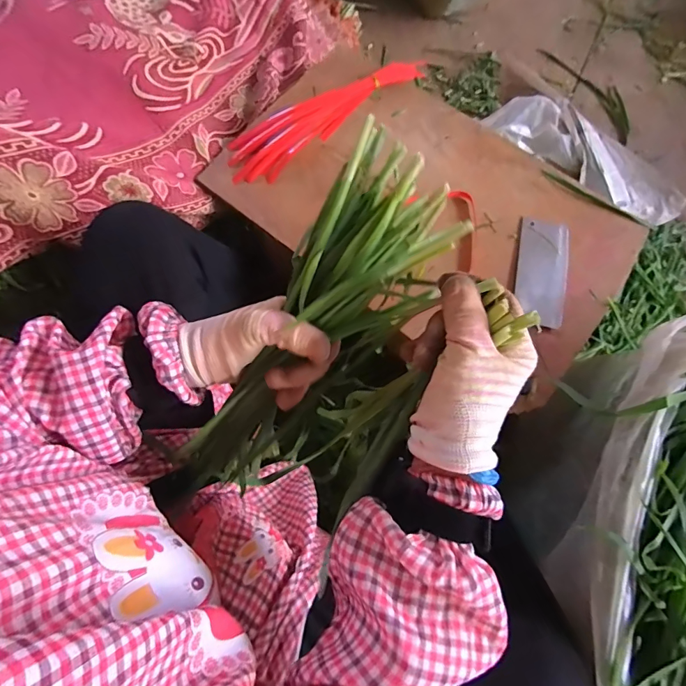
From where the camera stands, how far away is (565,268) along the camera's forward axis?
0.575m

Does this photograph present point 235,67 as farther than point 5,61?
Yes

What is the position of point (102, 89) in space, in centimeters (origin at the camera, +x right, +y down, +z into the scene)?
(-35.3, -37.2, 59.0)

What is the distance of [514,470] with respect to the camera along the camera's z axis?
26.23 inches

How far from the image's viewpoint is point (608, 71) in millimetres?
1060

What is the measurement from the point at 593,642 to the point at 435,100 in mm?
767

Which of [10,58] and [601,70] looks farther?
[601,70]

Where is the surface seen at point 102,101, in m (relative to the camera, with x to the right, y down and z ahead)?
(-0.350, -0.351, 0.584)

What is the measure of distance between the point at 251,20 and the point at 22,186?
0.540 meters

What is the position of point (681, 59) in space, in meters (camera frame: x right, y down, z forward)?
(0.884, -0.740, 1.051)

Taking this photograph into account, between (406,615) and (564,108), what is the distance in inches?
36.45

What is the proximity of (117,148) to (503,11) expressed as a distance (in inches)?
44.86

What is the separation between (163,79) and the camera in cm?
64.6

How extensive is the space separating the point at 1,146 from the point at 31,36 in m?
0.308

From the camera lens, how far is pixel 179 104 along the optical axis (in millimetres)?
649

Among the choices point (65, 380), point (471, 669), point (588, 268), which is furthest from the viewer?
point (588, 268)

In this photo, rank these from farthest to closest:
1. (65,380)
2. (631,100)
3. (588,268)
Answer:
(631,100) → (588,268) → (65,380)

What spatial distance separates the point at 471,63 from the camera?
107.2 cm

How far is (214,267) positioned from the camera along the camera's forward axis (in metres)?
0.624

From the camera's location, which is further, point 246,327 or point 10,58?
point 10,58

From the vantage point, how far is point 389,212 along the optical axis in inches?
11.05

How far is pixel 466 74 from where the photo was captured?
1.056 m

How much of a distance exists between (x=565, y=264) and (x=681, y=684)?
472 millimetres
